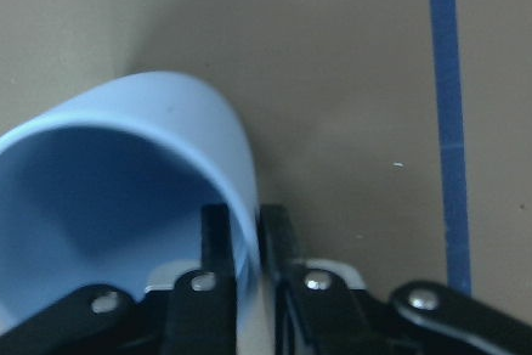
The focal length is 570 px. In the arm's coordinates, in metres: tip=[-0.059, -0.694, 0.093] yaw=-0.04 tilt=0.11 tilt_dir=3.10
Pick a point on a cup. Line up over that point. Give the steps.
Cup: pixel (90, 193)
Going straight down, the gripper lands at: (245, 239)
Error right in the picture ≈ -0.060 m
Error up in the picture ≈ -0.006 m (as if seen from straight overhead; perspective puts the point's pixel above the landing spot)
Picture right, in the arm's axes = (cos(yaw), sin(yaw)) = (cos(-0.04), sin(-0.04)) = (0.999, -0.040)
Picture up, in the arm's axes = (-sin(yaw), cos(yaw)) = (0.040, 0.999)
Move = error right * picture right + error up * picture up = -0.060 * (0.999, -0.040) + (-0.006) * (0.040, 0.999) = (-0.060, -0.004) m
New position = tip + move = (-0.059, -0.694) + (-0.060, -0.004) = (-0.119, -0.698) m
Distance to move = sqrt((-0.060)^2 + (-0.004)^2) = 0.060 m
Lined up before the move (within 0.02 m)? 0.060 >= 0.02, so no
